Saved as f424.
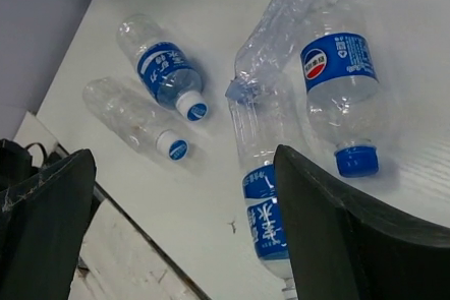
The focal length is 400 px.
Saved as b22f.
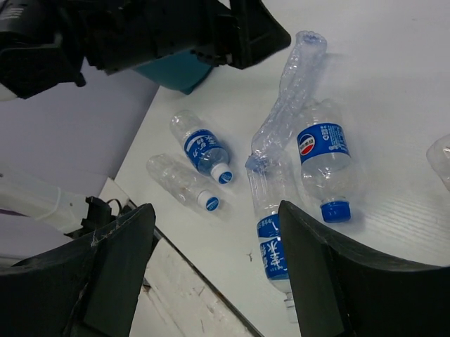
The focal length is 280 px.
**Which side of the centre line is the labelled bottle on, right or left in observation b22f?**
right

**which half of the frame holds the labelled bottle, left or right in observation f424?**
right

